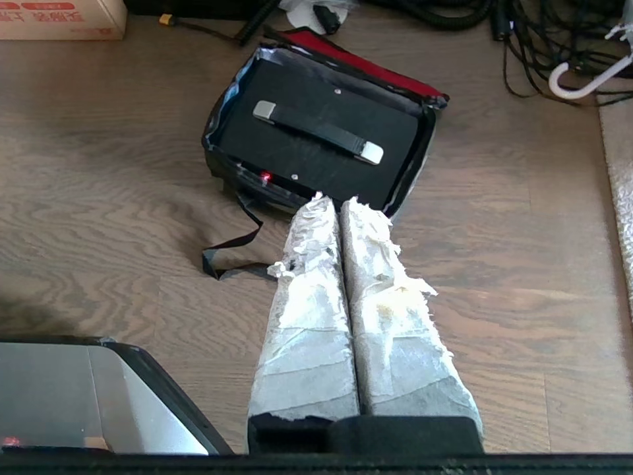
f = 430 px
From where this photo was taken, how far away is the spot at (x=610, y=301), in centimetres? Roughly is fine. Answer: Approximately 70 cm.
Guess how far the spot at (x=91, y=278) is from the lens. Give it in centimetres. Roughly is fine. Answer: Its depth is about 70 cm.
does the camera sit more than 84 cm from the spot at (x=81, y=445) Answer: No.
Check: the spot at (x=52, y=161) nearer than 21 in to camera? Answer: No.
